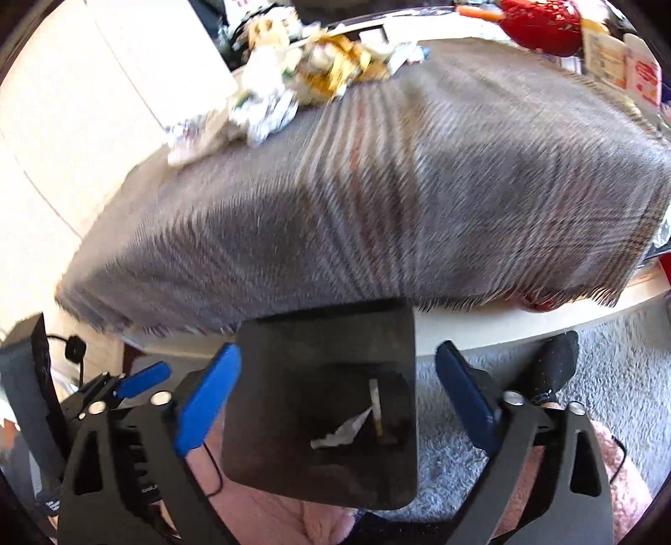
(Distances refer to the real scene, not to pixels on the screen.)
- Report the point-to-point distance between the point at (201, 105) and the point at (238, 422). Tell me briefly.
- approx 42.8 inches
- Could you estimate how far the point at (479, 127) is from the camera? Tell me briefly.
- Around 3.8 inches.
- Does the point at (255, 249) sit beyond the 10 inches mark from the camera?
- no
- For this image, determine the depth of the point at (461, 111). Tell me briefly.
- Close to 4.3 inches.
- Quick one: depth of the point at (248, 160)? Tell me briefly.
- It's roughly 6.1 inches from the lens.
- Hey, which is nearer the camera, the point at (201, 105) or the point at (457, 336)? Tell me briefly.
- The point at (457, 336).
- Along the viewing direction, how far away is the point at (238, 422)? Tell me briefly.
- Around 9.2 inches.
